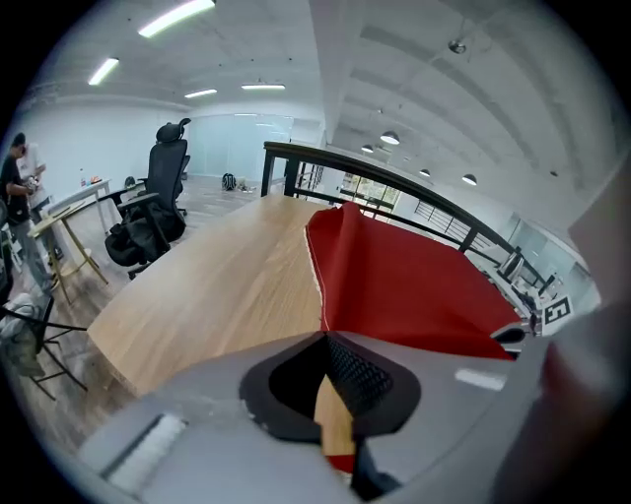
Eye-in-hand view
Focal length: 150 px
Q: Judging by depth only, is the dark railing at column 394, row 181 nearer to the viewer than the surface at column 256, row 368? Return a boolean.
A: False
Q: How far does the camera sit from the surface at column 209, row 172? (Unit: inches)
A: 172.5 inches.
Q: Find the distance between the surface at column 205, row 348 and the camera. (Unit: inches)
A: 5.1 inches.
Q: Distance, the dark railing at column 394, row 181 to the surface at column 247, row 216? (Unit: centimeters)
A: 77.3 centimeters.
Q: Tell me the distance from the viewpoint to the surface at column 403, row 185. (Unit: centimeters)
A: 74.2 centimeters.
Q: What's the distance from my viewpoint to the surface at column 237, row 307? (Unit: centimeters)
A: 18.6 centimeters.
